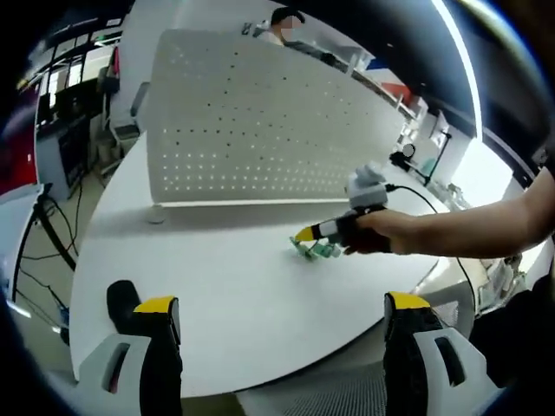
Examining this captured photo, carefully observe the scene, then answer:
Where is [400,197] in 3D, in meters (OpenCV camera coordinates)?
(0.695, -0.086, 0.902)

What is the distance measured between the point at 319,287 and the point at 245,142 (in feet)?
1.050

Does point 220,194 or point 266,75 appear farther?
point 220,194

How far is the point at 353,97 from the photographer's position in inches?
14.12

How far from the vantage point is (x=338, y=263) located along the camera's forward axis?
38.9 centimetres

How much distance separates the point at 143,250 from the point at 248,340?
0.792 ft

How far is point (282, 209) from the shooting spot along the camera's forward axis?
486mm

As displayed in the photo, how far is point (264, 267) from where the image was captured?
1.088ft

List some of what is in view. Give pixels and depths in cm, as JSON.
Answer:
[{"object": "green hook assembly", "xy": [315, 251], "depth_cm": 39.5}, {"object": "white table", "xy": [217, 286], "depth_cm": 27.3}]

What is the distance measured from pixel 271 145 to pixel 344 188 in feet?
1.029

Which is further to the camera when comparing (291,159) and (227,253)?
(291,159)

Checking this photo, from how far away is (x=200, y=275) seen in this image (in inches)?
10.94

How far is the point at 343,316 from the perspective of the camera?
28.5 centimetres

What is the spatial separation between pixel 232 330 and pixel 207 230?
208 millimetres

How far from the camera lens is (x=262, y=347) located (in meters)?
0.215

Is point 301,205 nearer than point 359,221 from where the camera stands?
No

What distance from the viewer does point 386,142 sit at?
51.0 centimetres

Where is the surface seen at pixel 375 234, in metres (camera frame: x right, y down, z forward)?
(0.158, 0.037, 0.277)
